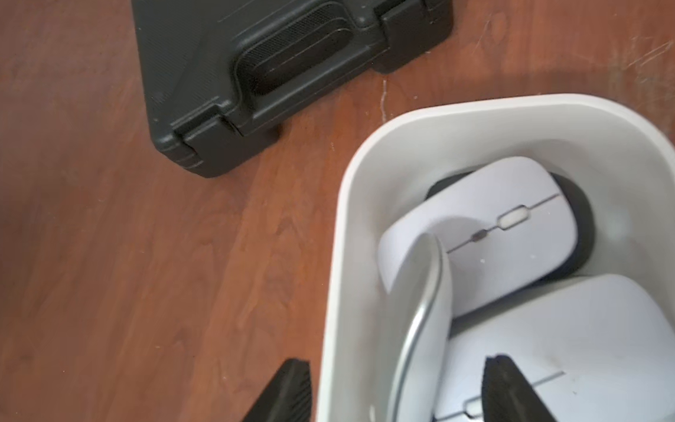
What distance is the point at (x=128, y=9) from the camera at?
0.467 meters
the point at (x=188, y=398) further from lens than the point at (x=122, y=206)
no
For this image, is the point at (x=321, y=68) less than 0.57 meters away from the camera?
yes
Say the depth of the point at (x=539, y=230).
0.181 meters
